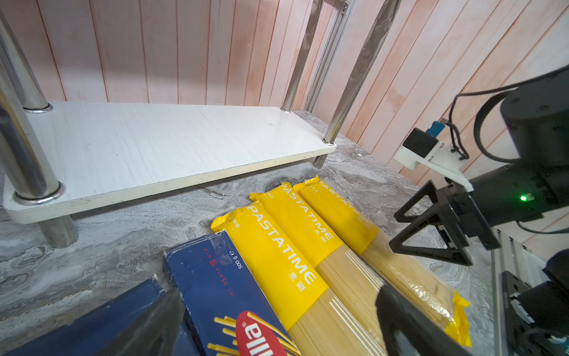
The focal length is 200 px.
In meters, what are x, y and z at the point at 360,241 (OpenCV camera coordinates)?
(0.126, 0.087, 0.311)

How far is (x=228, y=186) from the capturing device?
0.349 meters

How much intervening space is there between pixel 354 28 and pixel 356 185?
52.7 centimetres

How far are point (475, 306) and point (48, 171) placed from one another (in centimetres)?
57.8

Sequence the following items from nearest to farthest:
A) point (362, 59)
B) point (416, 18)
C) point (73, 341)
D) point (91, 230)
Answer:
point (73, 341)
point (91, 230)
point (362, 59)
point (416, 18)

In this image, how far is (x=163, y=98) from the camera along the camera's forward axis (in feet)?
1.590

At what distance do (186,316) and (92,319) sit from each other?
65 mm

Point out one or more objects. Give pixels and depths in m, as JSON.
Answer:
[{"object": "Barilla box", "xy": [216, 277], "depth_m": 0.194}]

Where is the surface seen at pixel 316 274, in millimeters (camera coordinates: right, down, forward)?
(43, 102, 234)

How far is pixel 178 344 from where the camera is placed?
0.126m

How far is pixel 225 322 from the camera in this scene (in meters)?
0.168

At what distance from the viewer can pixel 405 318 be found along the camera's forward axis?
0.074m

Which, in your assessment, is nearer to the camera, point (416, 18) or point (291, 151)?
point (291, 151)

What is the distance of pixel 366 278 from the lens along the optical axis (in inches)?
10.21

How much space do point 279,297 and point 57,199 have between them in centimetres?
22.0

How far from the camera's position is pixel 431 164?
0.801ft

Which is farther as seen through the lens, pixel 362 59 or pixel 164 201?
pixel 362 59

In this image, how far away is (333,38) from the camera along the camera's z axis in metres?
0.704
